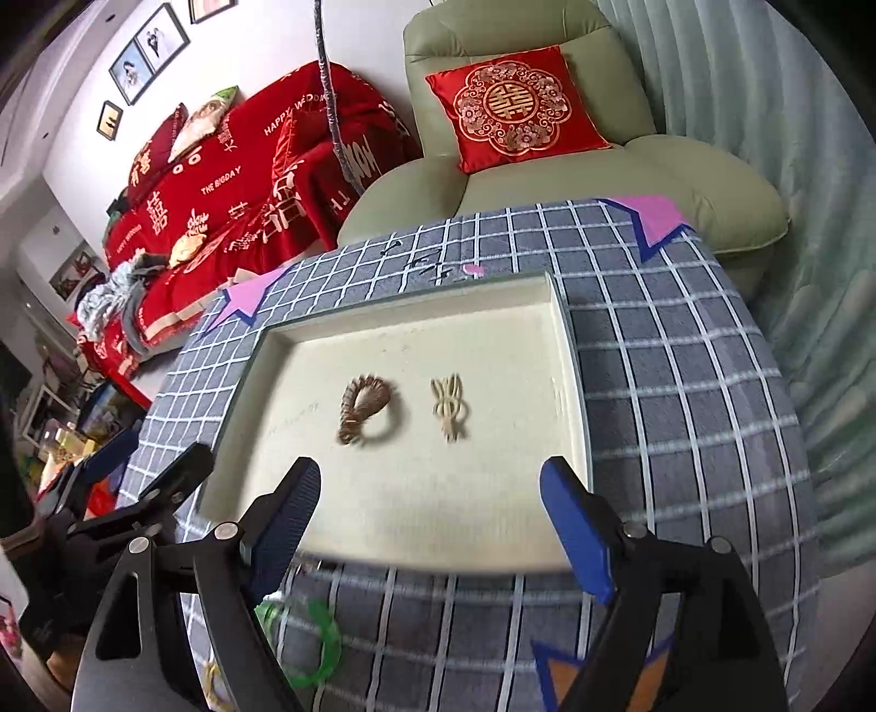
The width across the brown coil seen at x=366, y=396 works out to 2.5 centimetres.
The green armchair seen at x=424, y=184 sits 67.0 centimetres from the camera.
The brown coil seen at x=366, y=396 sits 25.3 centimetres from the camera.
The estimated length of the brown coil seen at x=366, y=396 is 5.1 centimetres.
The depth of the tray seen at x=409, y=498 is 21.0 centimetres.
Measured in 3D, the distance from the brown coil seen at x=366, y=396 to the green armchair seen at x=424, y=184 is 61.0 centimetres.
